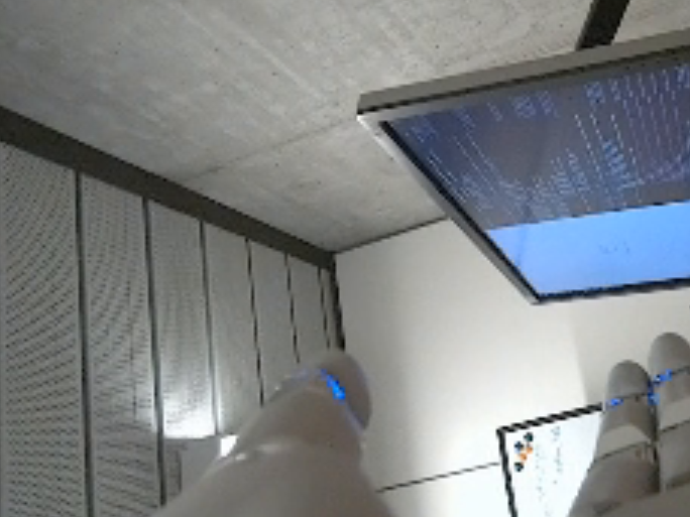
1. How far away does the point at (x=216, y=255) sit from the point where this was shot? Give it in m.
Roughly 2.32 m.
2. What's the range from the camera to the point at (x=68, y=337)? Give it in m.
Roughly 1.84 m.
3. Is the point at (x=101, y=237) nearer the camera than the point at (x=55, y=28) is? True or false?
False.
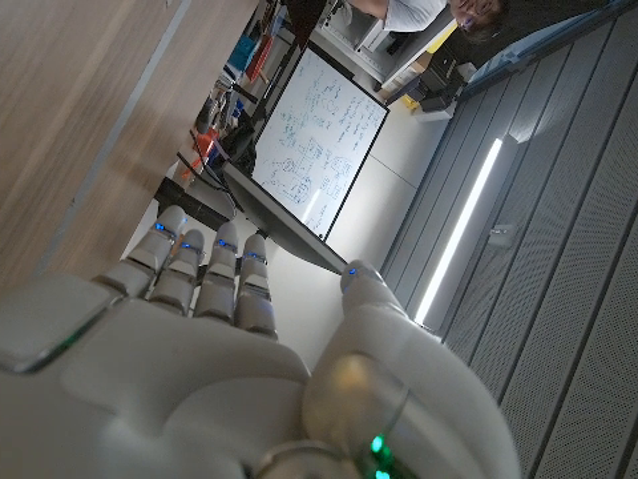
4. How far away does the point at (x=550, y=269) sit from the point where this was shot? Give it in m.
Roughly 1.60 m.
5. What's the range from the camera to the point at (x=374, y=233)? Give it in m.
Roughly 2.68 m.
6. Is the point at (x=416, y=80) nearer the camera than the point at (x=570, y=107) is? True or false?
False.
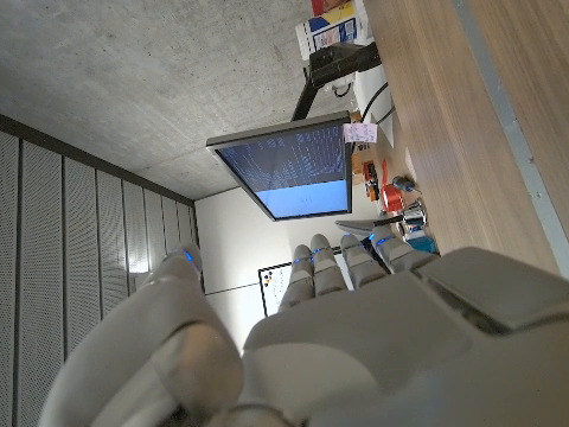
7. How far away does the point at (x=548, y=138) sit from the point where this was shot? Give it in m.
Roughly 0.19 m.
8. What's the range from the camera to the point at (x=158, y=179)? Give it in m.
Roughly 2.15 m.
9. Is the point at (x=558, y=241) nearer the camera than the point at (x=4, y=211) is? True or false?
True.
